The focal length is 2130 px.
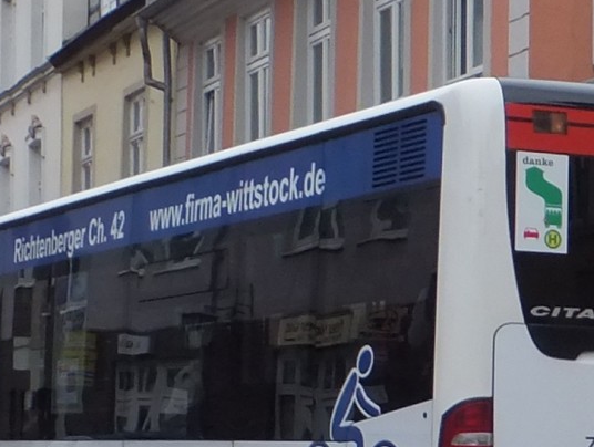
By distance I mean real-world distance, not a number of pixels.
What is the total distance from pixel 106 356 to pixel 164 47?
20211 millimetres

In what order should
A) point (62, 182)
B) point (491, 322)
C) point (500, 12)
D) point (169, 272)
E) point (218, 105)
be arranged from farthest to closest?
point (62, 182) → point (218, 105) → point (500, 12) → point (169, 272) → point (491, 322)

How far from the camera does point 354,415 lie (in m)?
10.3

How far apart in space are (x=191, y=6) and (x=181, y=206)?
1946cm

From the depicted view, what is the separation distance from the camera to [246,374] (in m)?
11.6

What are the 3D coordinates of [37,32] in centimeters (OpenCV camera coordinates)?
(-500, -368, 4153)

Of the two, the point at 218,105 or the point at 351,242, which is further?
the point at 218,105

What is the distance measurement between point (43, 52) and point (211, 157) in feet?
94.5

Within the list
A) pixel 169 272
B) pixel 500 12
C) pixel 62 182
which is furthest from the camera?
pixel 62 182

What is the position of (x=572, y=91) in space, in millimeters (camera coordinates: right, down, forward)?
(1275, -614, 9862)

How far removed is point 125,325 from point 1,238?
288 cm

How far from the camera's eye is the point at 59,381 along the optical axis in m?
14.6

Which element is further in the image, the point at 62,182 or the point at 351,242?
the point at 62,182

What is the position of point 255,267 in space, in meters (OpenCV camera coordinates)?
(-0.23, 0.24, 11.65)

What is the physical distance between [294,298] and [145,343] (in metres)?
2.17

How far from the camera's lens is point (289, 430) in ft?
36.2

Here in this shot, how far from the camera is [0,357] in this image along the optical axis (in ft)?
51.8

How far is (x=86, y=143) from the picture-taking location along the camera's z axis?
38603 mm

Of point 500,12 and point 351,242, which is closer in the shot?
point 351,242

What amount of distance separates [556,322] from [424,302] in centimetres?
61

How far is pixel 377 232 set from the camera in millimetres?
10320

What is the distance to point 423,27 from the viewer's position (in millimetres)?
24493

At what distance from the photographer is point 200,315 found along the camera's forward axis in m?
12.3
